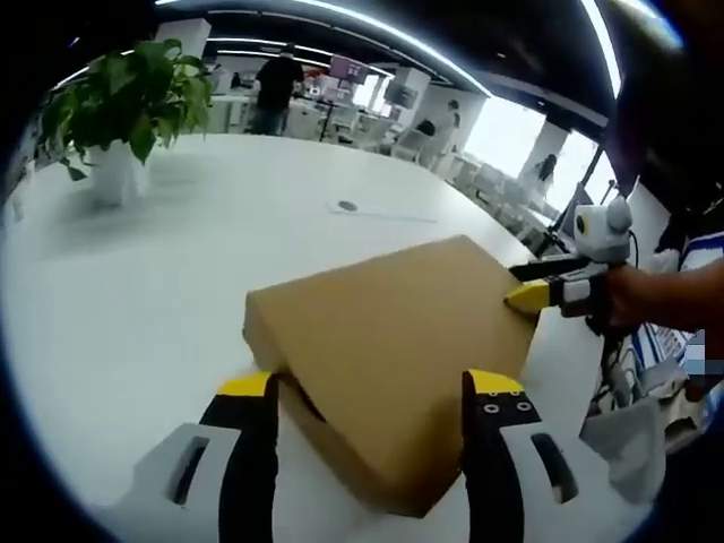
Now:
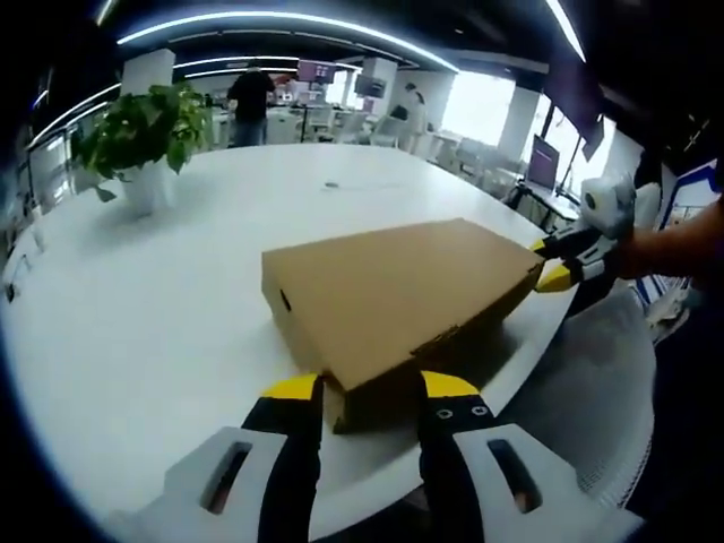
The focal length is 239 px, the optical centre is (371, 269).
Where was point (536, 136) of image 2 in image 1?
[578, 183]
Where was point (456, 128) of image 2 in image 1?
[478, 153]
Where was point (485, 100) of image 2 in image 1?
[513, 129]
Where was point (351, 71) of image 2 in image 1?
[383, 77]
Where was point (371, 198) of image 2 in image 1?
[396, 233]
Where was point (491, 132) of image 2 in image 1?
[514, 164]
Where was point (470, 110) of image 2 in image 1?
[495, 137]
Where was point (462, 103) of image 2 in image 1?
[488, 128]
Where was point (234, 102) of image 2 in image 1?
[257, 84]
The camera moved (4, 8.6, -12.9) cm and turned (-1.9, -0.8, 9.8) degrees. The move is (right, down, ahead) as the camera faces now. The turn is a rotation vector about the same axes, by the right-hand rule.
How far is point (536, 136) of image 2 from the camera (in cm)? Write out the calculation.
In image 1: (578, 183)
Lens distortion: too large to triangulate
Depth by eye ≈ 73.2 cm
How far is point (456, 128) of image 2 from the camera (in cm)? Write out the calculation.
In image 1: (478, 153)
Lens distortion: too large to triangulate
Depth by eye ≈ 456.9 cm
